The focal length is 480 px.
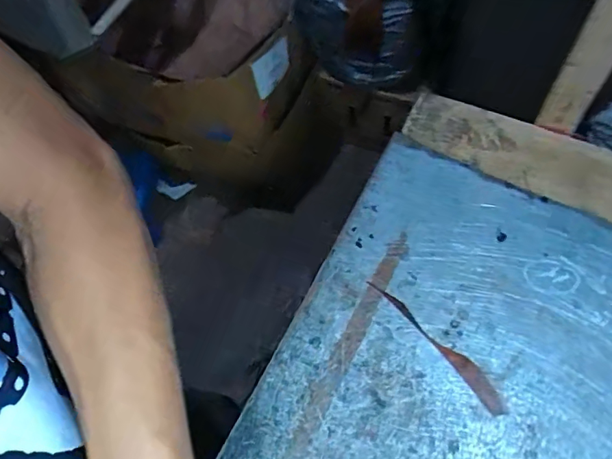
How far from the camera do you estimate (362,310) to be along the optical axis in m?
0.423

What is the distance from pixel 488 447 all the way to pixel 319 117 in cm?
131.4

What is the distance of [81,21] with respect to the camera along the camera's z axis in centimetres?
109.2

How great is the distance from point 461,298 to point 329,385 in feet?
0.454

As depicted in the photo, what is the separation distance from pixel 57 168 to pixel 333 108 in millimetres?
1323

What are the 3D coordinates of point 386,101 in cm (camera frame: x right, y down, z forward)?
(22.6, -36.2, 134.7)

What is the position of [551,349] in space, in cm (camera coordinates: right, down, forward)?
(20.5, 10.0, 39.9)

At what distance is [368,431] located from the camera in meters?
0.382

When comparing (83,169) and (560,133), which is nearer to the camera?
(83,169)

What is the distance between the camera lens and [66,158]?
0.252 meters

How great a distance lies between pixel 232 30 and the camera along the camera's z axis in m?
1.424

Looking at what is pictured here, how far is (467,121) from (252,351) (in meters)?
1.115

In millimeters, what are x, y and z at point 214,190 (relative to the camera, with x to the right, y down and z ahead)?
(-298, -129, 1564)

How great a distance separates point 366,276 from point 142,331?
0.751ft

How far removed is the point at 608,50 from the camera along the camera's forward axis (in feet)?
1.333

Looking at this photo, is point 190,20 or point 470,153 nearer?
point 470,153

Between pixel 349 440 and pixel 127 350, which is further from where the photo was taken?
pixel 349 440

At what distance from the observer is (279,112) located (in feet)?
5.693

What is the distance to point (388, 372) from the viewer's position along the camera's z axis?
400 mm

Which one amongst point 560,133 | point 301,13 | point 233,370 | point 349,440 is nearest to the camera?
point 349,440

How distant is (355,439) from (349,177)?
4.238 ft

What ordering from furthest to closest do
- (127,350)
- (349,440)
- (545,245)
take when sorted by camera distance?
1. (545,245)
2. (349,440)
3. (127,350)

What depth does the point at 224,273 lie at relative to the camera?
1538 millimetres
